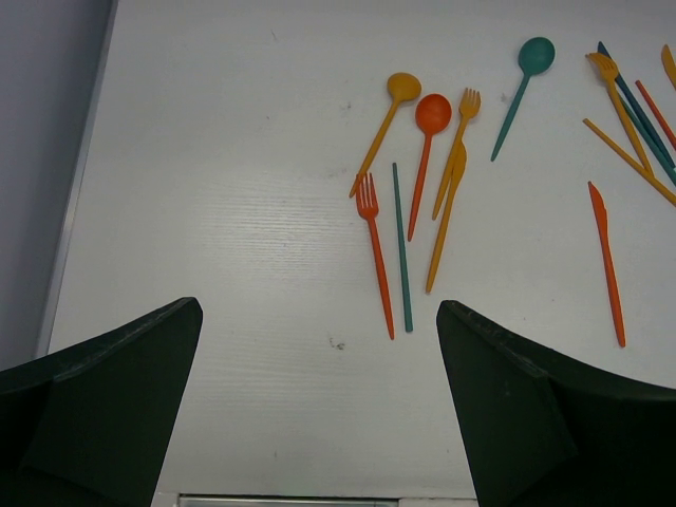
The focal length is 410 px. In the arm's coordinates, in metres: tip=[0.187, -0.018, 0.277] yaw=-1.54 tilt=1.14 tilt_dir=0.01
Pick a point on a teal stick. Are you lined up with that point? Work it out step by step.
Teal stick: at (397, 200)
Going straight down, the gripper lands at: (312, 346)
Gap right in the image ≈ 0.089 m
Gap up in the image ≈ 0.156 m
Image right, in the arm's axes = (cos(yaw), sin(yaw)) = (cos(-1.54), sin(-1.54)) = (0.031, -1.000)
Image up, in the arm's axes = (-sin(yaw), cos(yaw)) = (1.000, 0.031)
Move = gap right × image right + gap up × image up = 0.089 × (0.031, -1.000) + 0.156 × (1.000, 0.031) = (0.159, -0.084) m
New position = tip + move = (0.187, -0.018) + (0.159, -0.084) = (0.346, -0.102) m
Length of the move = √(0.159² + (-0.084)²) = 0.180 m
Lined up (within 0.02 m)? 0.180 ≥ 0.02, so no
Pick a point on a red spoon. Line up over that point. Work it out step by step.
Red spoon: at (433, 111)
Going straight down, the gripper lands at: (312, 346)
Gap right in the image ≈ 0.130 m
Gap up in the image ≈ 0.259 m
Image right, in the arm's axes = (cos(yaw), sin(yaw)) = (cos(-1.54), sin(-1.54)) = (0.031, -1.000)
Image up, in the arm's axes = (-sin(yaw), cos(yaw)) = (1.000, 0.031)
Move = gap right × image right + gap up × image up = 0.130 × (0.031, -1.000) + 0.259 × (1.000, 0.031) = (0.263, -0.122) m
New position = tip + move = (0.187, -0.018) + (0.263, -0.122) = (0.450, -0.140) m
Length of the move = √(0.263² + (-0.122)²) = 0.290 m
Lined up before the move (within 0.02 m)? 0.290 ≥ 0.02, so no
